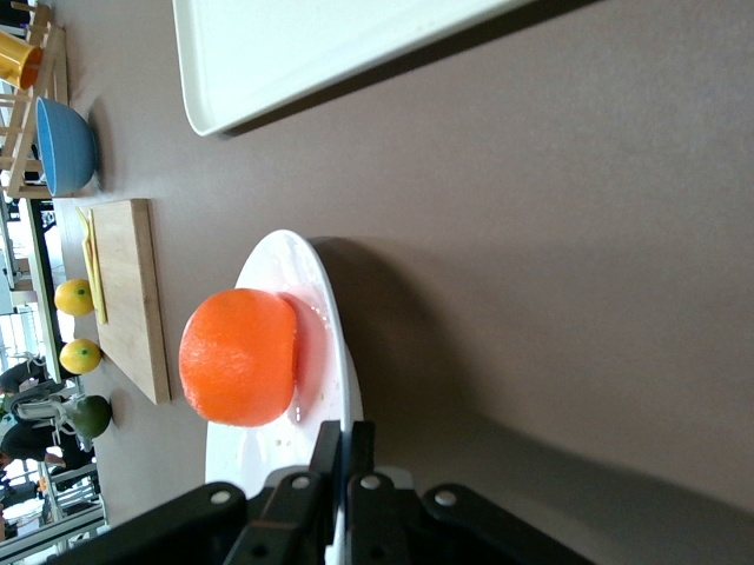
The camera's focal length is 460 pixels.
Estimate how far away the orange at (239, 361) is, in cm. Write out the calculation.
Physical size ≈ 6.7 cm
Endpoints: (239, 288), (239, 426)
Apparent size = 426 − 288 = 138 px
Distance = focal length × physical size / apparent size = 460 × 6.7 / 138 = 22.3 cm
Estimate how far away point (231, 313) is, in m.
0.21
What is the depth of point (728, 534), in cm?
11.9
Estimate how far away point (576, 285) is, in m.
0.14
